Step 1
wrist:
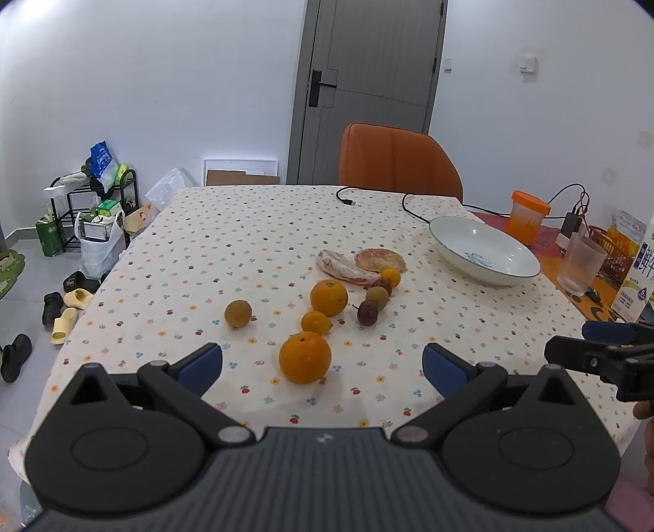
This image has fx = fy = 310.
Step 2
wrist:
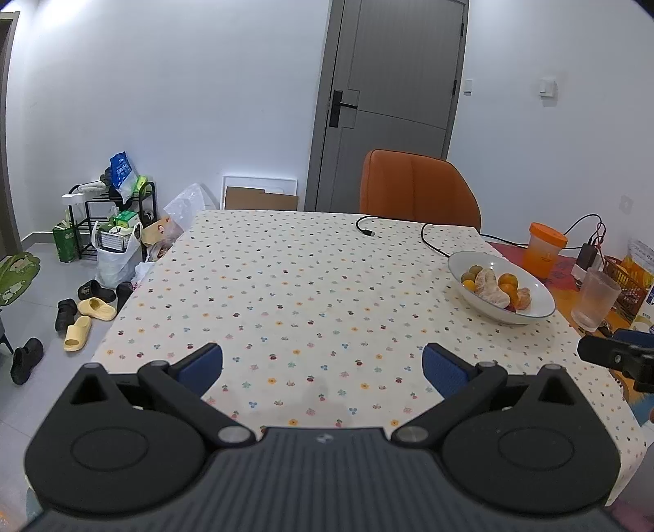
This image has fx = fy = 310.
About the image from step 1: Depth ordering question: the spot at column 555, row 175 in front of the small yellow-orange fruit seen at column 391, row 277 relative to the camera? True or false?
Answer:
False
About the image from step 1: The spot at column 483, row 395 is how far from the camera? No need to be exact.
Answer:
Approximately 7 centimetres
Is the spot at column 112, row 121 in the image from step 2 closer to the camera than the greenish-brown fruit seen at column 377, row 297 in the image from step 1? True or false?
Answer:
False
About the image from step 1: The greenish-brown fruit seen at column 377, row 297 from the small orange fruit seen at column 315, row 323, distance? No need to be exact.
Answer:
Approximately 8 centimetres
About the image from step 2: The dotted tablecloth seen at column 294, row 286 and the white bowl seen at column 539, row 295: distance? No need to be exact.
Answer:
Approximately 42 centimetres
